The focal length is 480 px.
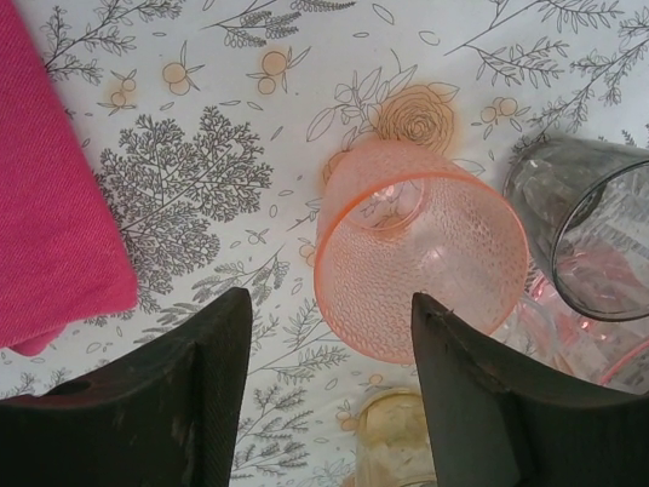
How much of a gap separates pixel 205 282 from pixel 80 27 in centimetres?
14.2

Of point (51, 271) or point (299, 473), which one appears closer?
point (51, 271)

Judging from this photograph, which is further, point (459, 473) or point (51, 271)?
point (51, 271)

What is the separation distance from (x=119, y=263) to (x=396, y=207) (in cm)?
14.9

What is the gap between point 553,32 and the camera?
0.23 meters

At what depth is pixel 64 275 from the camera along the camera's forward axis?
9.26 inches

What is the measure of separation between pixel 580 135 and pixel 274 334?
207mm

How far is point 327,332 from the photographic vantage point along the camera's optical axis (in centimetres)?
29.5

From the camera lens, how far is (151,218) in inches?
10.07

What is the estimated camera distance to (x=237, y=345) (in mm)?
129

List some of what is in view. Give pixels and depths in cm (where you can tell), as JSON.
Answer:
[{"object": "desk", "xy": [185, 179], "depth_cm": 24.8}, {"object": "peach-pink glass", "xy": [428, 240]}, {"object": "amber glass", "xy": [394, 458]}, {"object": "smoky grey glass", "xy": [621, 234]}]

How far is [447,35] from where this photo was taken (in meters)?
0.23

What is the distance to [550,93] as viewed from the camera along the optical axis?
0.24m

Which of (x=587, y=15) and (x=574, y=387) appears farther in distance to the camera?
(x=587, y=15)

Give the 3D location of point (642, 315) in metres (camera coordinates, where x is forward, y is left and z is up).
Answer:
(0.204, -0.138, -0.031)

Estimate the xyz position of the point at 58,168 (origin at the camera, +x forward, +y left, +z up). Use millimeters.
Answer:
(223, 126, 35)

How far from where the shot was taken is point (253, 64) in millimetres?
225

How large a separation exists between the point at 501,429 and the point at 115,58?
8.91 inches
